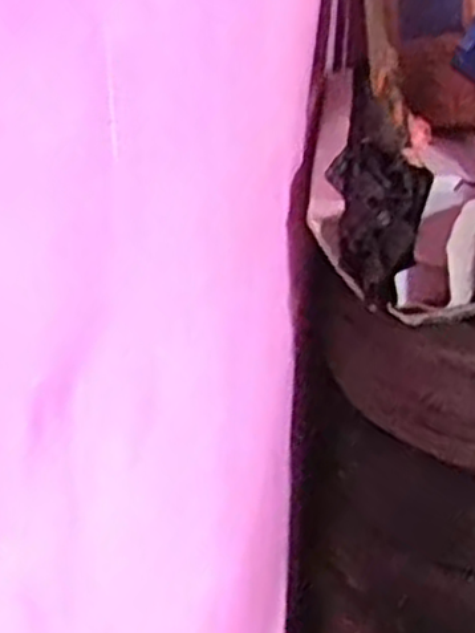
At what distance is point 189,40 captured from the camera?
73.8cm

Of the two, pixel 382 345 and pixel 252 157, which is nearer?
pixel 252 157

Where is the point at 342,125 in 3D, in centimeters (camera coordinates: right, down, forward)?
(12.7, -23.0, 119.7)

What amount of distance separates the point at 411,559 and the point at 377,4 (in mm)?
754

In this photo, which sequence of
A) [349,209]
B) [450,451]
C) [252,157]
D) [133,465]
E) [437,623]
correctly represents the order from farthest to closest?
[437,623]
[450,451]
[349,209]
[252,157]
[133,465]

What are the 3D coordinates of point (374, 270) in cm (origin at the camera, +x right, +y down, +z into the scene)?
(16.6, -5.6, 120.8)

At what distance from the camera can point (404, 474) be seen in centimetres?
134.2

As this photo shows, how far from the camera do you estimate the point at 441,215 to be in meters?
1.166

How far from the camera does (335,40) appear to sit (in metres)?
1.246

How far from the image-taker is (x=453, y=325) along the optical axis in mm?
1233

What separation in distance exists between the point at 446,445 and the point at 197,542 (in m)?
0.450

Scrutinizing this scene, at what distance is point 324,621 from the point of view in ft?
5.035

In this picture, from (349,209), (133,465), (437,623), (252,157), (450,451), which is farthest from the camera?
(437,623)

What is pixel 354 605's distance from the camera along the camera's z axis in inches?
59.09

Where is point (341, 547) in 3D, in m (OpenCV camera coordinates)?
(0.150, 0.328, 1.458)

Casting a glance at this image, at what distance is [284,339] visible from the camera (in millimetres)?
1190

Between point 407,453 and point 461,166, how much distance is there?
0.379 m

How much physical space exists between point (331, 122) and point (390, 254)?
0.576 ft

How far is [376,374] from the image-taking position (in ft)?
4.225

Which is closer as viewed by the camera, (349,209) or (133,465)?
(133,465)

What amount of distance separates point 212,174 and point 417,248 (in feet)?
1.397

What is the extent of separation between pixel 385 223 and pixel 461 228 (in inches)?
3.61

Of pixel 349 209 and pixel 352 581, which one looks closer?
pixel 349 209
